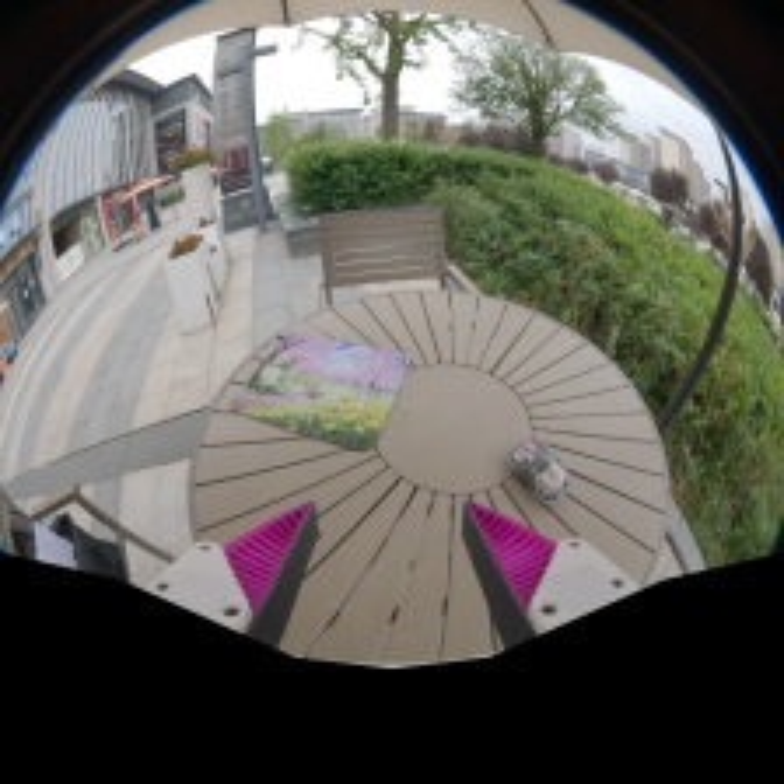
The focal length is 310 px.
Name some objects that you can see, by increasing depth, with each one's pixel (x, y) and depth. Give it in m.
colorful floral placemat: [323, 390]; 0.508 m
brown slatted chair: [404, 243]; 1.118 m
white planter: [194, 299]; 1.908 m
white planter: [218, 264]; 2.505 m
white planter: [197, 183]; 3.176 m

